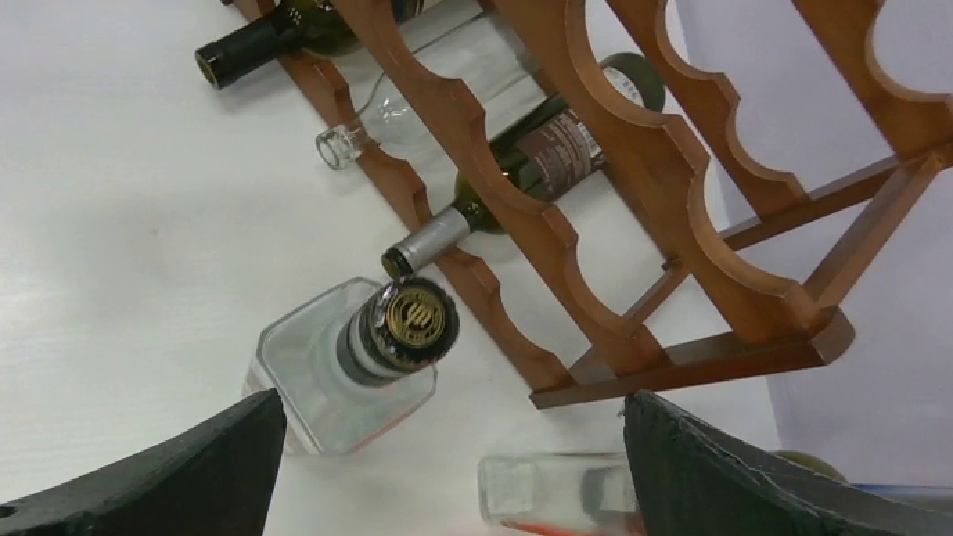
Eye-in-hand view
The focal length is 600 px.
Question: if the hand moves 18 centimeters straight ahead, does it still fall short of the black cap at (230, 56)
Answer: yes

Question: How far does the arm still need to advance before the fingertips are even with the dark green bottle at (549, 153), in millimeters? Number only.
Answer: 319

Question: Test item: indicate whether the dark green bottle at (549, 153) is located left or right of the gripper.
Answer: right

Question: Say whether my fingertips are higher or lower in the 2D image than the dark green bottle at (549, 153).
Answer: lower

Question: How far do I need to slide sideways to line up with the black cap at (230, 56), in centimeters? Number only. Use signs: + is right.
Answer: -16.0

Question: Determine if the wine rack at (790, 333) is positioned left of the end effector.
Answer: no

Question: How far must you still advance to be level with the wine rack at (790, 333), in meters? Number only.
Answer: 0.098

